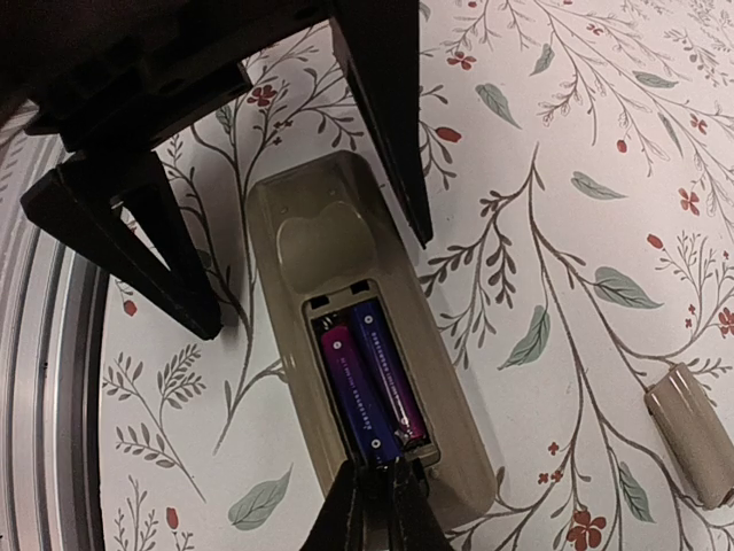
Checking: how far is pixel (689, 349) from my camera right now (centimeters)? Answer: I'd say 11.5 cm.
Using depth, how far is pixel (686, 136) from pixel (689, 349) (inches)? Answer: Close to 4.6 in.
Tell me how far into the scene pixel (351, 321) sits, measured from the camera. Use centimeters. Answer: It's 11.3 cm away.
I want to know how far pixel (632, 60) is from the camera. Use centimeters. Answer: I'd estimate 17.3 cm.
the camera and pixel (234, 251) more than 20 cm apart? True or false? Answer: false
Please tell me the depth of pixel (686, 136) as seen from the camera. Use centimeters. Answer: It's roughly 15.0 cm from the lens.
